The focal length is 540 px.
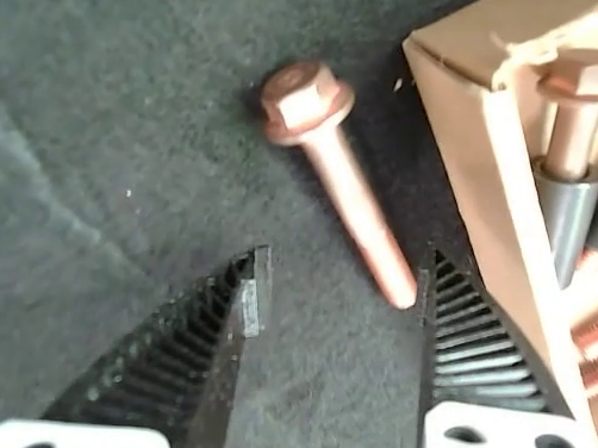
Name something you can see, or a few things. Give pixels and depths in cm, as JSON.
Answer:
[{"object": "cardboard box", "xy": [483, 165], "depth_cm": 11.9}, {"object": "table", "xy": [85, 93], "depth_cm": 12.2}, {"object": "bare bolt", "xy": [334, 182], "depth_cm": 13.8}]

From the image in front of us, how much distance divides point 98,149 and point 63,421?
0.066 meters

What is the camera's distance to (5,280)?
0.464 ft

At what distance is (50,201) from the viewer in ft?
0.431

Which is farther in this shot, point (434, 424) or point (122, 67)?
point (122, 67)

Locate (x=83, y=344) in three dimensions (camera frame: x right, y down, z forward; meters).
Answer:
(-0.060, 0.034, 0.156)

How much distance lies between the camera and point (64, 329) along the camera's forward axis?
0.152m

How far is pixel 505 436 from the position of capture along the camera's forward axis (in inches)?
2.98

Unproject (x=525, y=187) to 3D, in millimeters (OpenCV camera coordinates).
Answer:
(47, -7, 110)

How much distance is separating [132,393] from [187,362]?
0.037 ft

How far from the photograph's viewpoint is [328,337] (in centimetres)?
17.9

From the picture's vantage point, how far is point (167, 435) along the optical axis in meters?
0.079

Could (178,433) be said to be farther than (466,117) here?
No

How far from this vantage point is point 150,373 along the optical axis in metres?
0.091

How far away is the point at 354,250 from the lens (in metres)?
0.162

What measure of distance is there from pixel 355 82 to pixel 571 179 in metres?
0.068

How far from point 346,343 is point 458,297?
78 millimetres

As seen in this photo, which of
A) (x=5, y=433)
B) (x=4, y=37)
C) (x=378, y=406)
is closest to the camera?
(x=5, y=433)
